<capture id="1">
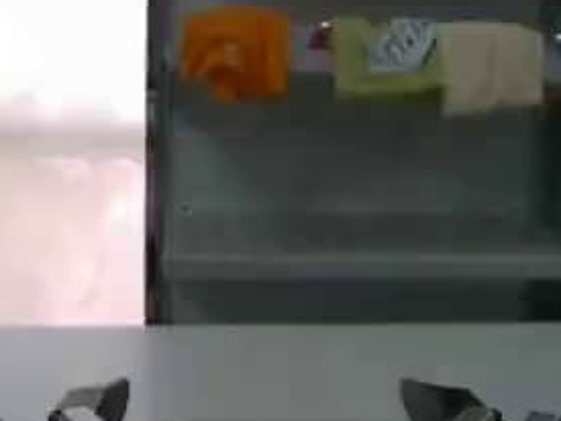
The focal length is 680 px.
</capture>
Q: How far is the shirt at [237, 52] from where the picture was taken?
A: 1.13m or so.
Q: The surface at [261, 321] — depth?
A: Estimated at 1.59m.
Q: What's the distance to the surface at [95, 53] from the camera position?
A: Around 1.66m.
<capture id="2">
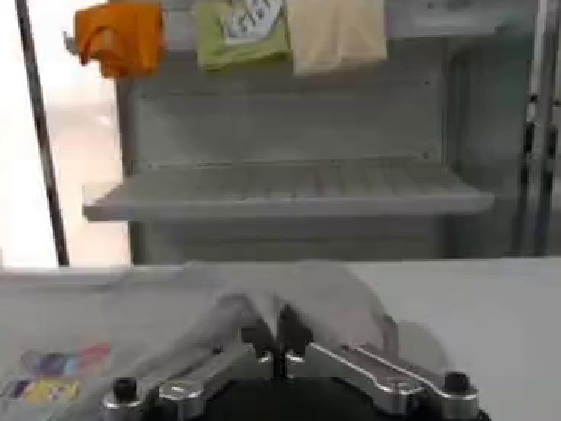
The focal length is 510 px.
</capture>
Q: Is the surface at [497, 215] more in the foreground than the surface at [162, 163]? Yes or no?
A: yes
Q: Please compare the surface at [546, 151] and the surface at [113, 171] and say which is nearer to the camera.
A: The nearer one is the surface at [546, 151].
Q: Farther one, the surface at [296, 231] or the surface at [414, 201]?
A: That's the surface at [296, 231].
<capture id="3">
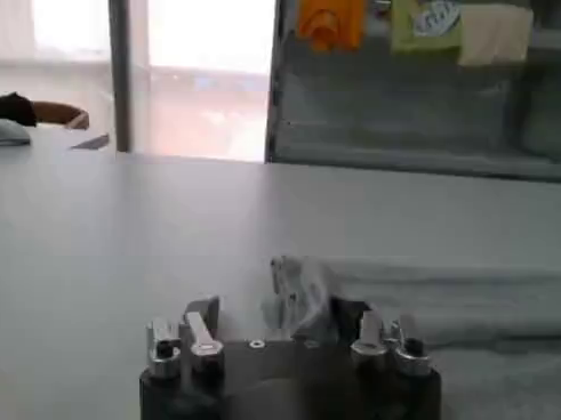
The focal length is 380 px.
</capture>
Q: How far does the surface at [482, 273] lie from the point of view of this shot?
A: I'd say 0.30m.
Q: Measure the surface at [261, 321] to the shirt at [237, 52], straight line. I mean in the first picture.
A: It's about 0.70m.
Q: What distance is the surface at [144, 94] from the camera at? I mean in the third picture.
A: Roughly 1.70m.
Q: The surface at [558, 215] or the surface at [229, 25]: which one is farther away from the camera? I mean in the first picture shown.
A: the surface at [558, 215]
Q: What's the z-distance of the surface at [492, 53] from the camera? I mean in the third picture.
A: Approximately 1.10m.
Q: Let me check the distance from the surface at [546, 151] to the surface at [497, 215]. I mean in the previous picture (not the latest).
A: Straight line: 0.19m.
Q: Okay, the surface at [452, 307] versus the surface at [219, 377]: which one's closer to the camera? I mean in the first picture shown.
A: The surface at [219, 377].
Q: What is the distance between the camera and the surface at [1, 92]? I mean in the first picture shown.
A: The surface at [1, 92] sits about 1.66m away.
